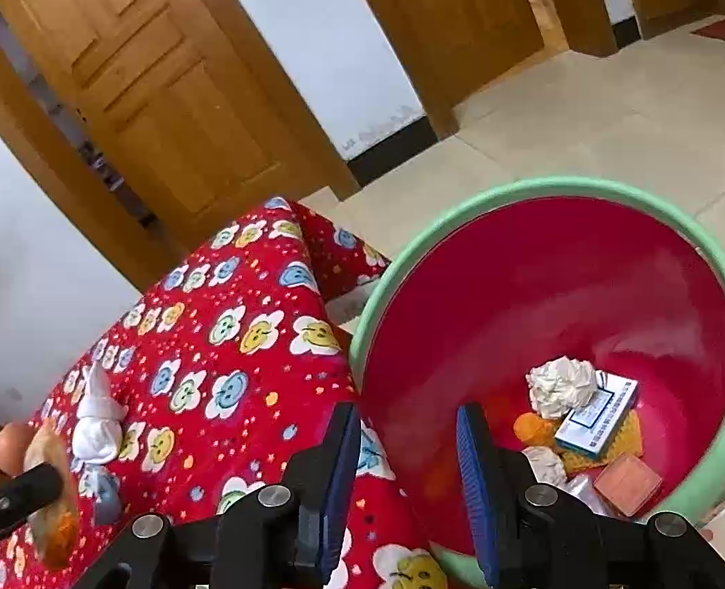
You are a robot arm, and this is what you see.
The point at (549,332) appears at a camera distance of 35 centimetres.
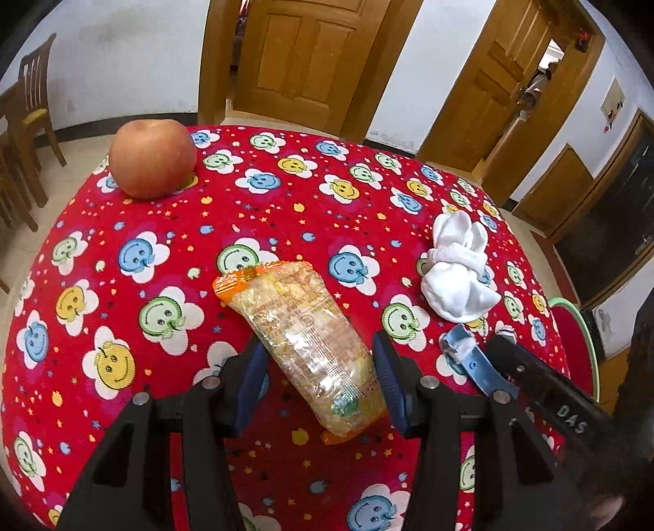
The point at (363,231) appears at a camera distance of 20 centimetres.
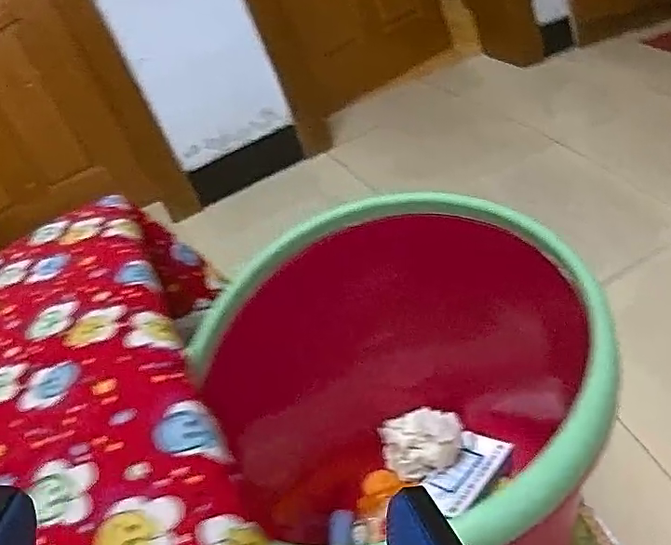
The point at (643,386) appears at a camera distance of 81 centimetres.
